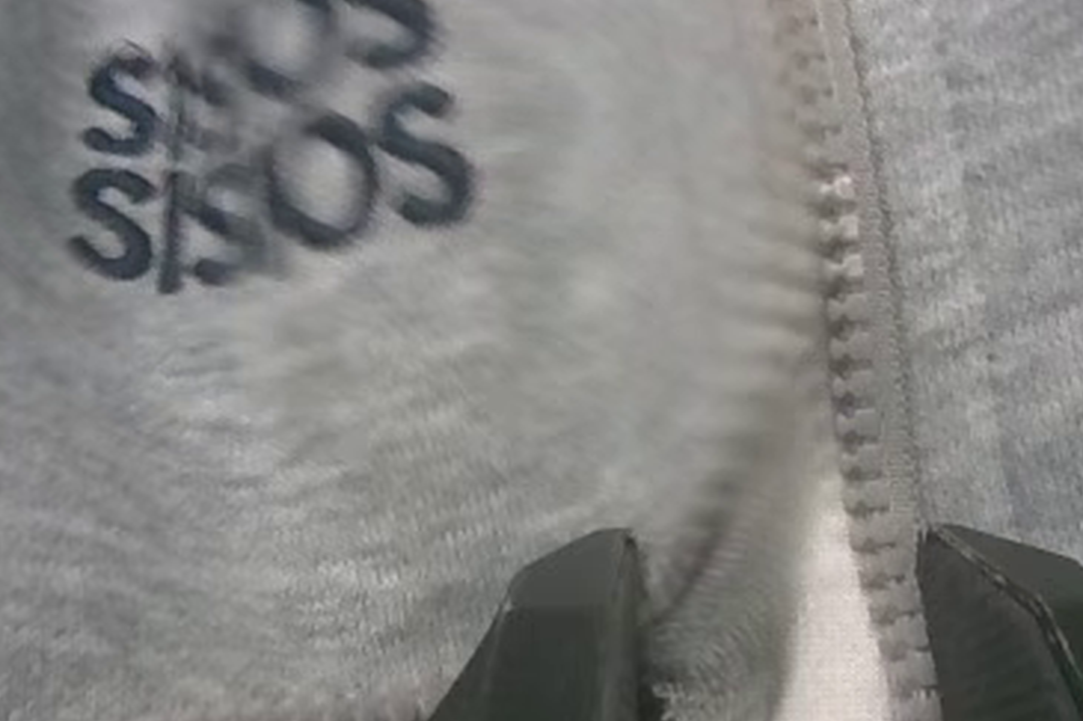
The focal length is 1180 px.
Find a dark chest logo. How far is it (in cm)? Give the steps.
Position in the image: (232, 164)
Edges: (89, 168), (427, 67)
Size in pixels = sqrt((427 - 89)^2 + (168 - 67)^2) = 353 px
True size: about 3.1 cm
Distance = focal length * true size / size in pixels = 1180 * 3.1 / 353 = 10.4 cm
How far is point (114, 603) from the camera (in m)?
0.085
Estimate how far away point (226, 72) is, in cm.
10.5
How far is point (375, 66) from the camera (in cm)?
10.4
